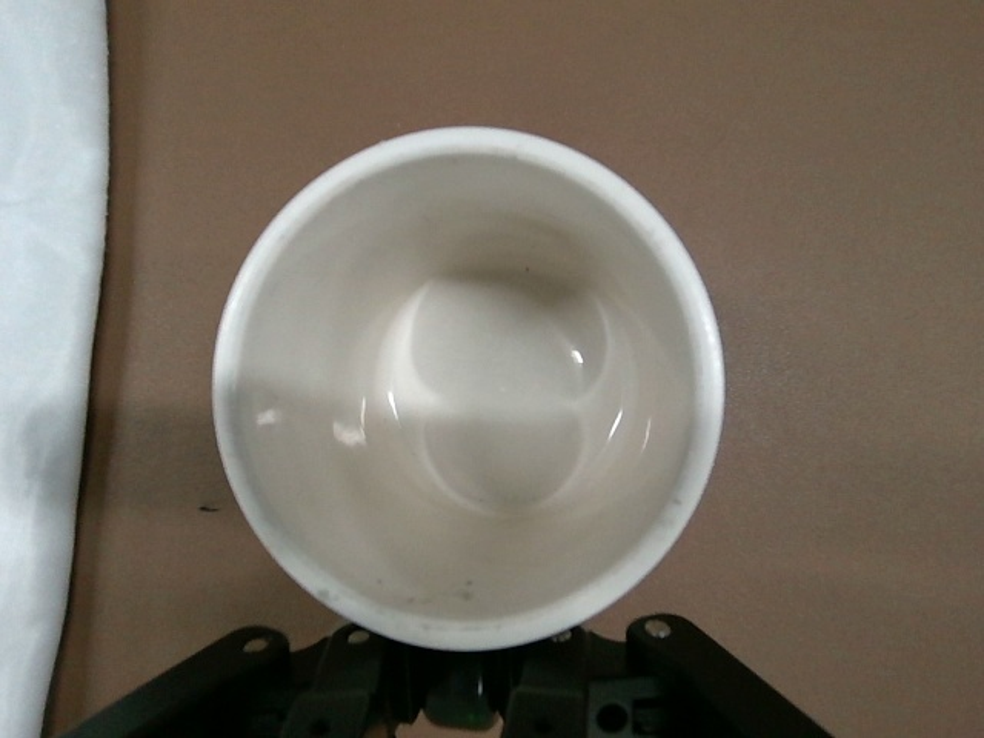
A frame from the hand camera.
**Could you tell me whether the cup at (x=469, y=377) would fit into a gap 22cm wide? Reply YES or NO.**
YES

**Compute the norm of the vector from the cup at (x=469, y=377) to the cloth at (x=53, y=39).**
18.2cm

